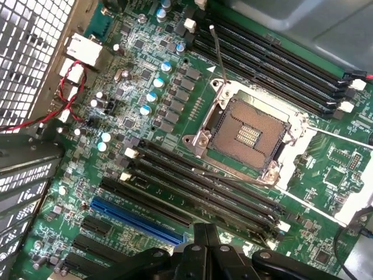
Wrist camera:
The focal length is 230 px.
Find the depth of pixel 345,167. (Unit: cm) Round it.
21 cm

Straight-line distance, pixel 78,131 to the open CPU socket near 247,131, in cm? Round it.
15 cm

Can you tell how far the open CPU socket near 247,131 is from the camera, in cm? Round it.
21 cm

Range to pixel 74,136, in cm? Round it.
21 cm

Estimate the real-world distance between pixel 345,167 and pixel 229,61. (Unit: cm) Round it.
15 cm

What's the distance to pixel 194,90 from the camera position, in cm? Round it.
21 cm

